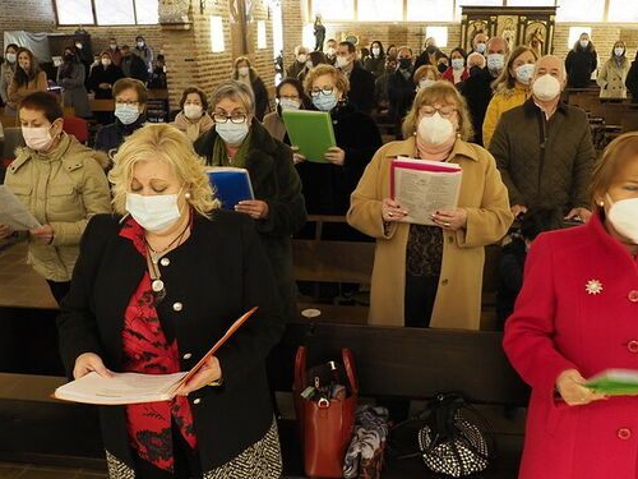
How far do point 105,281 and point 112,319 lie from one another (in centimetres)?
12

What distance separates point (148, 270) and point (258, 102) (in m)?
7.18

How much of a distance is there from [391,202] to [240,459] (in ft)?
4.15

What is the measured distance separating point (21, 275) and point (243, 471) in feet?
16.4

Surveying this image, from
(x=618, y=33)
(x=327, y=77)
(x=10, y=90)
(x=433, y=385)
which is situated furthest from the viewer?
(x=618, y=33)

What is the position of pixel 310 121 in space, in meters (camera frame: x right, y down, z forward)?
(-0.05, -0.77, 4.26)

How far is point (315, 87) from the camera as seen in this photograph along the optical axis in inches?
188

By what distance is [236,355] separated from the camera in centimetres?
195

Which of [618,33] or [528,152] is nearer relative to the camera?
[528,152]

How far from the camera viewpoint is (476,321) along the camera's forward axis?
3031mm

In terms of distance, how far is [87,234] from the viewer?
6.69 feet

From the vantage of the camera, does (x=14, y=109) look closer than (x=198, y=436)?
No

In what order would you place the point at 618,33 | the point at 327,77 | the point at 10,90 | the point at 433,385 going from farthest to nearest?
the point at 618,33, the point at 10,90, the point at 327,77, the point at 433,385

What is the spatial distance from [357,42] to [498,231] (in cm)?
1904

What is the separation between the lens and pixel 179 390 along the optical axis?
1734 mm

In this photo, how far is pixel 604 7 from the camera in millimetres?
19989

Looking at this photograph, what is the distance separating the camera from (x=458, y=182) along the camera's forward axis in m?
2.68

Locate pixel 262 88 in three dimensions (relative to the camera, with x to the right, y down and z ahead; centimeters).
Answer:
(-76, -203, 876)

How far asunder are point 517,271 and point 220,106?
171 cm

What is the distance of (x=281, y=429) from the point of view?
286 centimetres

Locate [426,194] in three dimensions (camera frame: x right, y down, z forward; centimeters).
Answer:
(46, -19, 273)

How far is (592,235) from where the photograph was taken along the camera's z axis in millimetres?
1826

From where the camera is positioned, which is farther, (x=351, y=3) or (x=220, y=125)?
(x=351, y=3)
